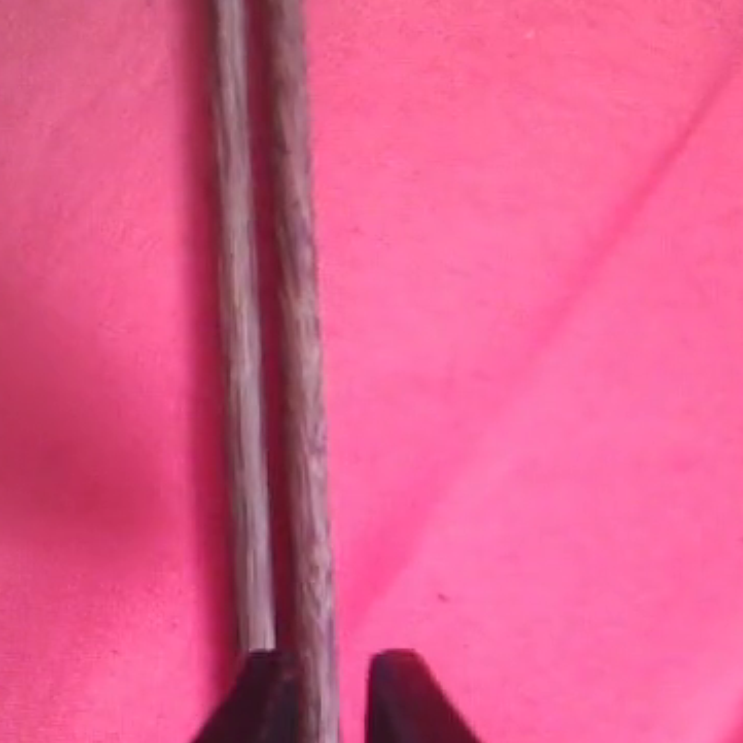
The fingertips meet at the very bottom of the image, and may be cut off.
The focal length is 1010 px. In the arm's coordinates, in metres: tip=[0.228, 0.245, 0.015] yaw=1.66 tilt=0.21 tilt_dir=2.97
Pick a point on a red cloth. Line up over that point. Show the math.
Red cloth: pixel (657, 248)
Spot straight below the gripper: (310, 641)
Gap right in the picture ≈ 0.048 m
Gap up in the picture ≈ 0.056 m
Picture right, in the arm's axes = (cos(yaw), sin(yaw)) = (cos(1.66), sin(1.66)) = (-0.089, 0.996)
Picture up, in the arm's axes = (-sin(yaw), cos(yaw)) = (-0.996, -0.089)
Move = gap right × picture right + gap up × picture up = 0.048 × (-0.089, 0.996) + 0.056 × (-0.996, -0.089) = (-0.060, 0.043) m
New position = tip + move = (0.228, 0.245) + (-0.060, 0.043) = (0.168, 0.288) m
Distance to move = √((-0.060)² + 0.043²) = 0.074 m
Already lined up (within 0.02 m)? 0.074 ≥ 0.02, so no
